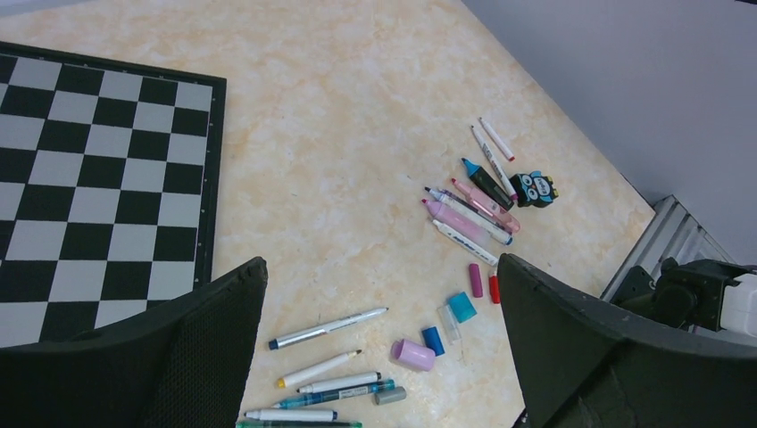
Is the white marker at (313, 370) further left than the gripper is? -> Yes
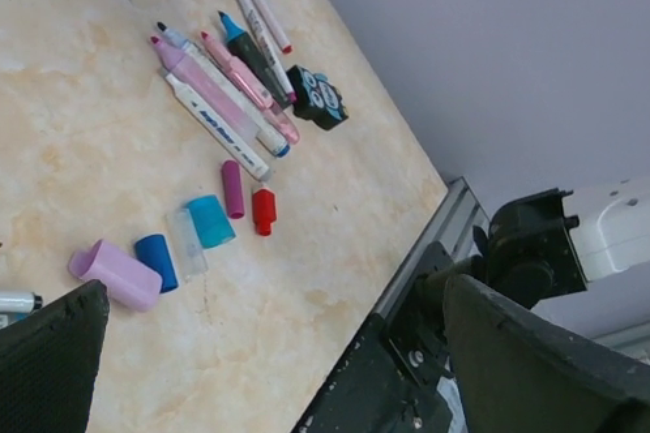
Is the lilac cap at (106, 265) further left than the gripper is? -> Yes
